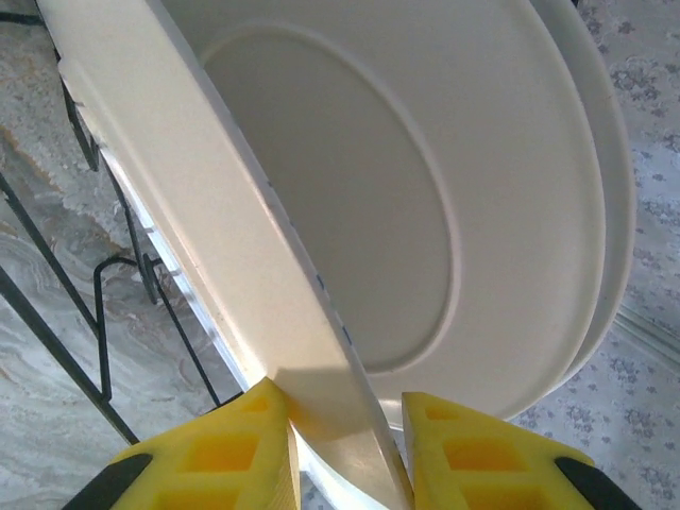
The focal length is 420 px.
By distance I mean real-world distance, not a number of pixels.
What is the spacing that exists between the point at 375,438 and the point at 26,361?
1.046 feet

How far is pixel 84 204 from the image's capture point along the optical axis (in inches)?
10.12

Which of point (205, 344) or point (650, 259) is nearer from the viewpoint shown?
point (205, 344)

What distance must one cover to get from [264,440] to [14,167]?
242 millimetres

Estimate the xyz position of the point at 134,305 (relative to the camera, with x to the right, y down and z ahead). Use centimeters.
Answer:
(-16.2, 3.8, 31.9)

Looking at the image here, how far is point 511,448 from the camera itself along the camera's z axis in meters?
0.064

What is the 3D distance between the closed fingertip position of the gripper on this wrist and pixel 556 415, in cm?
78.5

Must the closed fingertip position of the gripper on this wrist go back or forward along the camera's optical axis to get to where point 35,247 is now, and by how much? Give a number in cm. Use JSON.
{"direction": "forward", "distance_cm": 16.1}

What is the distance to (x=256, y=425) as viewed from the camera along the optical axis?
0.237 ft

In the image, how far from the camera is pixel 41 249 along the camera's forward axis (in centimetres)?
25.6

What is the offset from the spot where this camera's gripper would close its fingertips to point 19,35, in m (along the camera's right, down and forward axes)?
(-0.157, -0.140, 0.105)

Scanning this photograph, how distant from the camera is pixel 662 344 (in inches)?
27.59

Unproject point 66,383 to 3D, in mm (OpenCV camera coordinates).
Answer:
(-216, 99, 320)

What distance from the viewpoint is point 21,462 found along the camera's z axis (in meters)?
0.335

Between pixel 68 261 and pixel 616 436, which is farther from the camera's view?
pixel 616 436

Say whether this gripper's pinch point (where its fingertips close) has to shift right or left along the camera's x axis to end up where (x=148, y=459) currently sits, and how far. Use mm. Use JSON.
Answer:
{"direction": "left", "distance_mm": 31}

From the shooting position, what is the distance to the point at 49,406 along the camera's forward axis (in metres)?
0.322

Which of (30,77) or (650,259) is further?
(650,259)

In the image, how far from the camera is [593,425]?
0.707 metres

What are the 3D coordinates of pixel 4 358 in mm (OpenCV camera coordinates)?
(-231, 70, 280)

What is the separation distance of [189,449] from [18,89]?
0.760 ft

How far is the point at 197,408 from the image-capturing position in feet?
1.421

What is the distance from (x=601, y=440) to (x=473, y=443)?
0.797m

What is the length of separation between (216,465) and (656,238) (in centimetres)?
66.0

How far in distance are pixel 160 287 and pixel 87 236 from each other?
2.80 inches

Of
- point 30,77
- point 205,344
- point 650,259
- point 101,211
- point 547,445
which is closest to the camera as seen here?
point 547,445

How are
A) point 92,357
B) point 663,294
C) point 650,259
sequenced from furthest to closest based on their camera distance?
point 663,294, point 650,259, point 92,357
